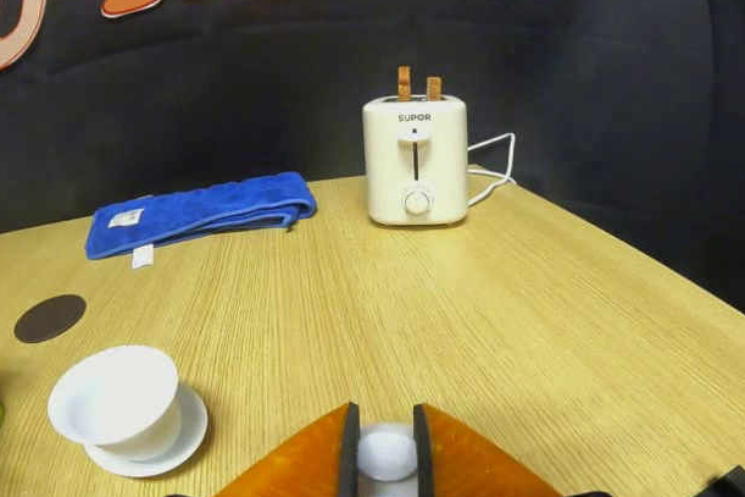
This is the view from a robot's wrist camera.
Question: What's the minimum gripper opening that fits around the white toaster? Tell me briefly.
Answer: Somewhere near 4.7 inches.

